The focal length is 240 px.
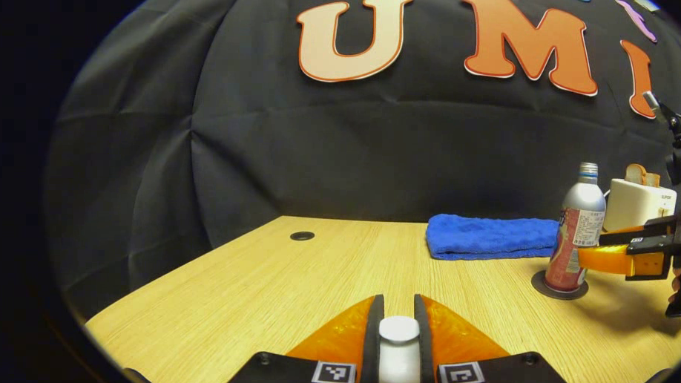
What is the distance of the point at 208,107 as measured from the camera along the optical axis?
58.8cm

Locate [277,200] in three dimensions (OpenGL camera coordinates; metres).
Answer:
(-0.178, -0.028, -0.645)

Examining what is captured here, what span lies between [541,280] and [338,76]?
0.607m

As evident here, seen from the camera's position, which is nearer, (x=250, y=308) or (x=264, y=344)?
(x=264, y=344)

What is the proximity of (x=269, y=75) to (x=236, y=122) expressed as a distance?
16.8cm

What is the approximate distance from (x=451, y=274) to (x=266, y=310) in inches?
10.22

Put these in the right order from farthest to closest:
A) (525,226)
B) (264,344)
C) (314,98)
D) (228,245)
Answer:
(314,98) → (228,245) → (525,226) → (264,344)

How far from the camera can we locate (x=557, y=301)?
0.546 feet

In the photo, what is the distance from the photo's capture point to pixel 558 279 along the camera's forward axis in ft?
0.614

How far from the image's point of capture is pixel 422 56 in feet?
1.401

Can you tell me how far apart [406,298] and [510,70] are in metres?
0.543

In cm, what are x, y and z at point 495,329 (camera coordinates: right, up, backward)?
(14.5, -16.0, -16.0)

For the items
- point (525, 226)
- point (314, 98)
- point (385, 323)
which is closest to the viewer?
point (385, 323)

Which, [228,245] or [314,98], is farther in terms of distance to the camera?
[314,98]

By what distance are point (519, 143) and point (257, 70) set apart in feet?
2.288

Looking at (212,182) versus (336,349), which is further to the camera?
(212,182)

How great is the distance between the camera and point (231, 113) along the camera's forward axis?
58.9 centimetres

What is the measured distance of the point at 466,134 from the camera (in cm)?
44.4

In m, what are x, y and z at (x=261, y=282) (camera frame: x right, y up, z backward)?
(-0.122, -0.145, -0.311)

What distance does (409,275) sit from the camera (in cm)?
31.3

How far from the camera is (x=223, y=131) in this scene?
1.974 feet

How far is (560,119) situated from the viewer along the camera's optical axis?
33.6 cm

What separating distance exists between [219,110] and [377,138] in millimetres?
463
